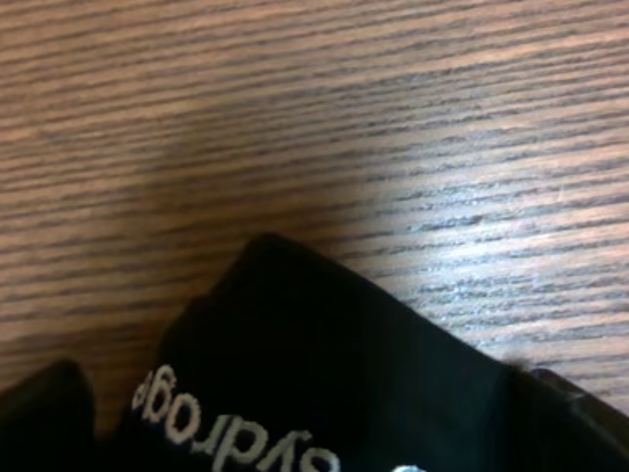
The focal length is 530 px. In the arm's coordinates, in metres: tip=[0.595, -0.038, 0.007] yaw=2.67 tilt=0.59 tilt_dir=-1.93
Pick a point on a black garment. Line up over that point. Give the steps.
Black garment: at (311, 396)
Where the gripper would land: (298, 390)
Error right in the picture ≈ 0.003 m
Error up in the picture ≈ 0.003 m
Picture right, in the arm's axes = (cos(yaw), sin(yaw)) = (cos(2.67), sin(2.67)) = (-0.891, 0.454)
Picture up, in the arm's axes = (-sin(yaw), cos(yaw)) = (-0.454, -0.891)
Move = error right · picture right + error up · picture up = 0.003 · (-0.891, 0.454) + 0.003 · (-0.454, -0.891) = (-0.004, -0.001) m
New position = tip + move = (0.595, -0.038) + (-0.004, -0.001) = (0.591, -0.039) m
Distance to move = √((-0.004)² + (-0.001)²) = 0.004 m
Lined up before moving (within 0.02 m)? 0.004 < 0.02, so yes
